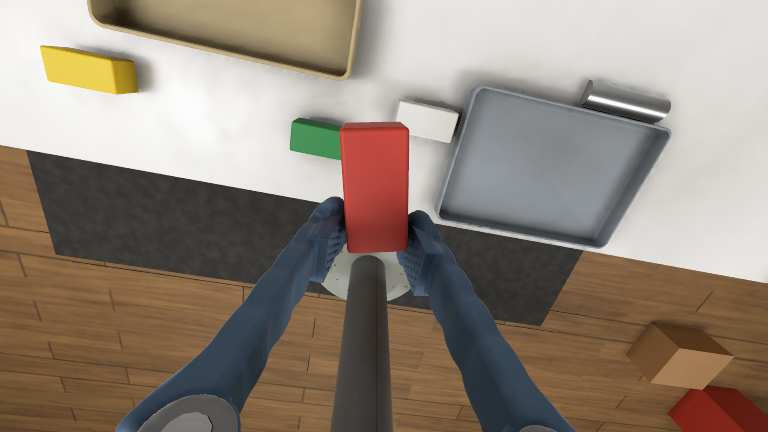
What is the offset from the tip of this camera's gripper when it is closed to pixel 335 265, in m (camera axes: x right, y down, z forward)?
(-0.200, 0.202, 1.126)

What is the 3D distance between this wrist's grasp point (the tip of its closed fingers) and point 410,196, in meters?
0.198

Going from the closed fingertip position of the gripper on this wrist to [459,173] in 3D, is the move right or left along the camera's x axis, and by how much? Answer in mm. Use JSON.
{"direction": "right", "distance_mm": 93}

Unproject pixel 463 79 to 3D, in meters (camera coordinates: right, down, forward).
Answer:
(0.082, -0.140, 0.315)

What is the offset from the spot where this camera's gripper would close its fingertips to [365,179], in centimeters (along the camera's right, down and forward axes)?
(-0.2, -2.4, -4.0)

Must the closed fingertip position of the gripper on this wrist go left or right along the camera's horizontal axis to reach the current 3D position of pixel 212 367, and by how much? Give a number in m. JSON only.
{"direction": "left", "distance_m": 0.035}

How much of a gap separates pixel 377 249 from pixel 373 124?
0.059 metres

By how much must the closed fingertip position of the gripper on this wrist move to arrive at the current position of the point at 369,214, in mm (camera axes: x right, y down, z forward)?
(-1, -9, -34)

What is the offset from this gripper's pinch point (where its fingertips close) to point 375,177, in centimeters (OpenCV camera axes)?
(0.2, -2.5, -4.0)

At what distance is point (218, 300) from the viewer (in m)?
1.543

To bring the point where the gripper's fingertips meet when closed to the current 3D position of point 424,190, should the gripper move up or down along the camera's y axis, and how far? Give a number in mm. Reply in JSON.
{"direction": "up", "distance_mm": 38}

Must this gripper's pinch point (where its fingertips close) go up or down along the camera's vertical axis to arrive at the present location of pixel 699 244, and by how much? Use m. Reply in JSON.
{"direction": "down", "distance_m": 0.030}

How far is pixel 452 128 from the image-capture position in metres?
0.306

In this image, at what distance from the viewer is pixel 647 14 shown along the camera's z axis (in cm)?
29.4

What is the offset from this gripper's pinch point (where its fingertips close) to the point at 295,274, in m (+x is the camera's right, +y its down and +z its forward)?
(-0.027, 0.014, -0.062)

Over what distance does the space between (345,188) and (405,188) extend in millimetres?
27

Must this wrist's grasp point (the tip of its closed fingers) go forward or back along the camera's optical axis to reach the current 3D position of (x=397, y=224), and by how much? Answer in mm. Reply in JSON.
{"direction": "back", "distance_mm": 31}

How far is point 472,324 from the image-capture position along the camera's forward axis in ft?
0.348

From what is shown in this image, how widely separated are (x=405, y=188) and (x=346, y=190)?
2.7cm

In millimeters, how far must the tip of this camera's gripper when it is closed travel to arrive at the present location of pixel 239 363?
108
